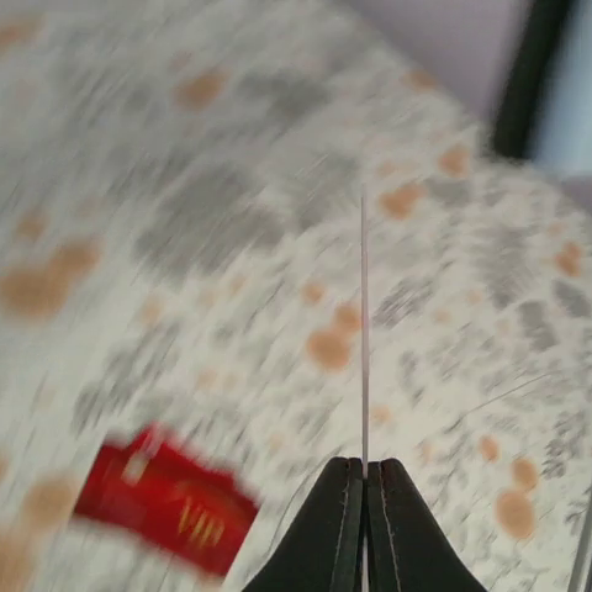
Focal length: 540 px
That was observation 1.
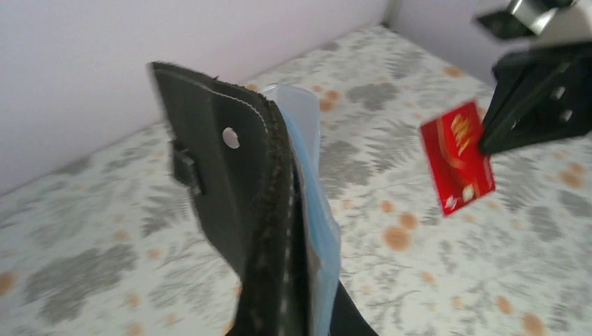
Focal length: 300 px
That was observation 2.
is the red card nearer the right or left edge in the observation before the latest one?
left
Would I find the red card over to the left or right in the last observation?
right
